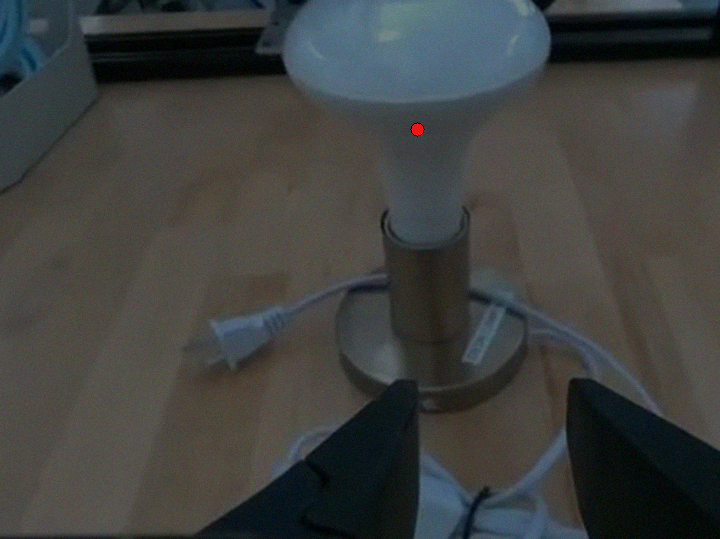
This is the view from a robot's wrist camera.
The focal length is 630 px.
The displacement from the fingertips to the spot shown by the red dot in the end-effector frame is 1.5 cm left, 3.5 cm up and 11.3 cm forward.
